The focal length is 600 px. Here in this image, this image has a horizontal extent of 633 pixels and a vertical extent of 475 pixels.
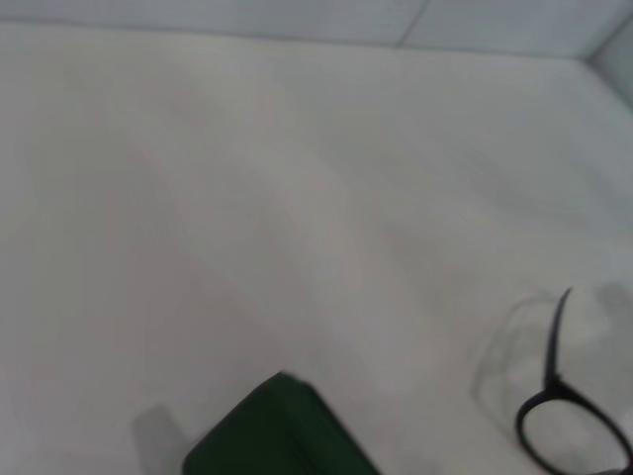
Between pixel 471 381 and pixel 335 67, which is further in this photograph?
pixel 335 67

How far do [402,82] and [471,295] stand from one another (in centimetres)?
21.9

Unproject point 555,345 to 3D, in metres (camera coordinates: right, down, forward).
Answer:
(0.167, 0.072, 0.414)

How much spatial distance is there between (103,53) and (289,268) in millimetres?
181

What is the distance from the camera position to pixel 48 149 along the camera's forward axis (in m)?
0.32

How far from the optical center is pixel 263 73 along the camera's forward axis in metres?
0.45

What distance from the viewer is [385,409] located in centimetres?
31.9

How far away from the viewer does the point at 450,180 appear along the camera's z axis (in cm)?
47.7

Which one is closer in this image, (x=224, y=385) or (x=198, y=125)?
(x=224, y=385)

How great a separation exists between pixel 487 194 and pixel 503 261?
2.71 inches

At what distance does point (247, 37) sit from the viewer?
1.530 feet

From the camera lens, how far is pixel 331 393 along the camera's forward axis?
0.31m

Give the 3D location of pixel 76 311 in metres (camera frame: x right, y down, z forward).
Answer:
(-0.105, 0.032, 0.273)

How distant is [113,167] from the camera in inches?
13.03

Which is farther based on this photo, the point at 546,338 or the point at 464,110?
the point at 464,110

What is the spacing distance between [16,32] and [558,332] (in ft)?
1.30

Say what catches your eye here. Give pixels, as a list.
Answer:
- case [277,434]

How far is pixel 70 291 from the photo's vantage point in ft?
0.91
